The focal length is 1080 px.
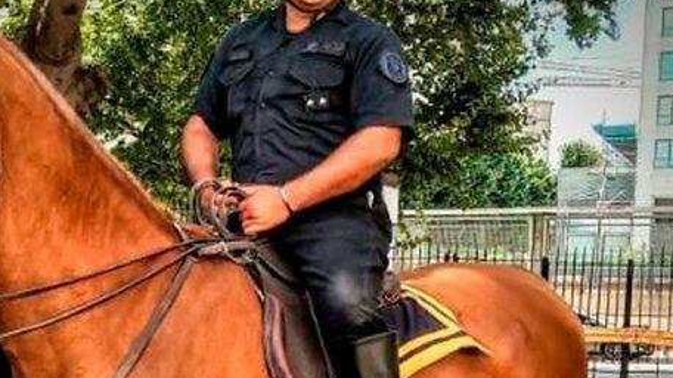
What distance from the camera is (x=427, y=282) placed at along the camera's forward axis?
15.3ft

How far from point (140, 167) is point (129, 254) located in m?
16.7

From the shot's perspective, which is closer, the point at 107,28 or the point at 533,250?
the point at 107,28

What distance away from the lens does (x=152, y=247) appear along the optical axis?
3.17m

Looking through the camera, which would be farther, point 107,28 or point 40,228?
point 107,28

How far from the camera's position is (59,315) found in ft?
9.52

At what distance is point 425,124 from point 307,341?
14.1 m

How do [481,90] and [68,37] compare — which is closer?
[68,37]

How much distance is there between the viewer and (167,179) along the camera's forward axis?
1975 centimetres

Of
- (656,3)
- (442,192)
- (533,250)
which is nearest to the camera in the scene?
(442,192)

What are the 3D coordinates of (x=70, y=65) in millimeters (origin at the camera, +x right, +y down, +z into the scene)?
(-2511, -1163, 10056)

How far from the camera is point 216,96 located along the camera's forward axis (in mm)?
3827

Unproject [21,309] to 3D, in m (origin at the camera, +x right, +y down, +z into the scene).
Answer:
(-0.85, 0.33, 2.88)

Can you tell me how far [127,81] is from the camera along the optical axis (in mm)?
19312

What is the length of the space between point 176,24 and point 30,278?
546 inches

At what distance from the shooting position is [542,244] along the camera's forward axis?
28.5 m

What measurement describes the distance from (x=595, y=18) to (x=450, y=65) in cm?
314

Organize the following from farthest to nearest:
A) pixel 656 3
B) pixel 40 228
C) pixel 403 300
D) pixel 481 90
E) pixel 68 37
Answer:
pixel 656 3
pixel 481 90
pixel 68 37
pixel 403 300
pixel 40 228

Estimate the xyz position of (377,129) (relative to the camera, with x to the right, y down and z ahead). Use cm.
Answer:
(12, -18, 335)

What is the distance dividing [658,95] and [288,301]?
1853 inches

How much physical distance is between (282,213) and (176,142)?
1603cm

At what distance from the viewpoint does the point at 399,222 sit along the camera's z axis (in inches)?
820

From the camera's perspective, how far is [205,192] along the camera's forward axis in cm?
344
